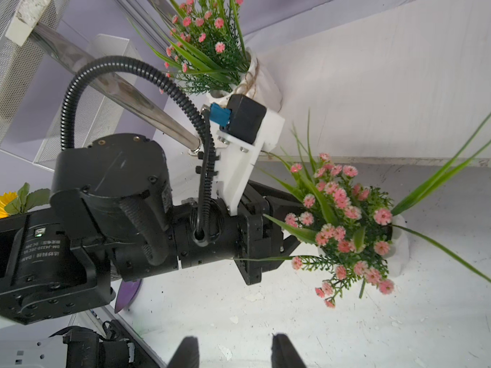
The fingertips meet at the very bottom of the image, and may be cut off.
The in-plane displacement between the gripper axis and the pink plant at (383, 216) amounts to 10.5 centimeters to the right and 0.9 centimeters up.
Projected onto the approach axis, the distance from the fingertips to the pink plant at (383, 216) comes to 8.9 centimeters.
